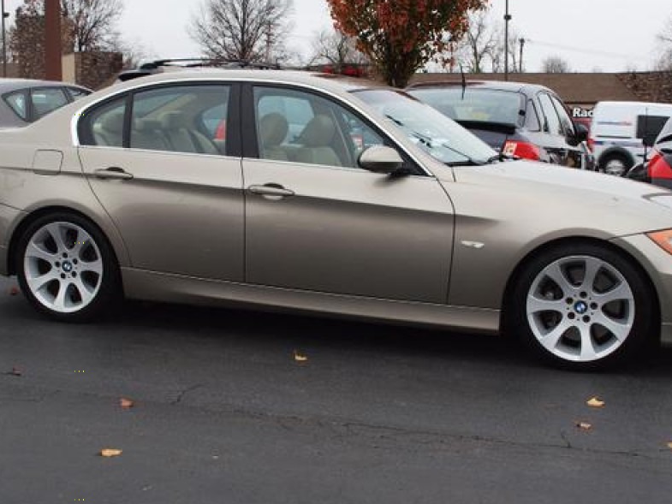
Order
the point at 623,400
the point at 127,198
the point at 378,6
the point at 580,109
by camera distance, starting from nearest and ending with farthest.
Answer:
1. the point at 623,400
2. the point at 127,198
3. the point at 378,6
4. the point at 580,109

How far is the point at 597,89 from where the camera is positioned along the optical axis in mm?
55149

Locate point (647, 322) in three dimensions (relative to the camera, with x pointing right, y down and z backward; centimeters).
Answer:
(160, 36, -562)

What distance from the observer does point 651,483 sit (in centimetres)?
415

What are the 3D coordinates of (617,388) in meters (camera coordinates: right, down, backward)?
(1.42, 0.69, -5.49)

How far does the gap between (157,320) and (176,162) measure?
111 centimetres

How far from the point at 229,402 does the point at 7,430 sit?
3.37 feet

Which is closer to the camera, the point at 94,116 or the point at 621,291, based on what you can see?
the point at 621,291

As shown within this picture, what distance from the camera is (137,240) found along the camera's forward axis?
641 cm

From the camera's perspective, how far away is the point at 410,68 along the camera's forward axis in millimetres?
22813

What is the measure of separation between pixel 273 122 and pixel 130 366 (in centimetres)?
161

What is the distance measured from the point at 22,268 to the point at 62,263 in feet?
0.88

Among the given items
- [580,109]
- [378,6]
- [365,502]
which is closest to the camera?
[365,502]

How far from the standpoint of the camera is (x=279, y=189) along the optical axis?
609 cm

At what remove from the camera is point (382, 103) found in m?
6.47

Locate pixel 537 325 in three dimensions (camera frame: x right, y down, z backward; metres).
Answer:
(1.06, 0.39, -5.78)

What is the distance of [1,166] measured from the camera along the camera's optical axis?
6794 mm

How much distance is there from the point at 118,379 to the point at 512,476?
223cm

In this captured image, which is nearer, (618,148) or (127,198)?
(127,198)

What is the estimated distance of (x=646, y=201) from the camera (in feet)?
19.1

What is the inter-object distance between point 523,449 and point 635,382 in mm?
1346

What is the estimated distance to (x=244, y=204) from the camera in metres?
6.16

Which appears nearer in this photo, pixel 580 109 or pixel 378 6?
pixel 378 6
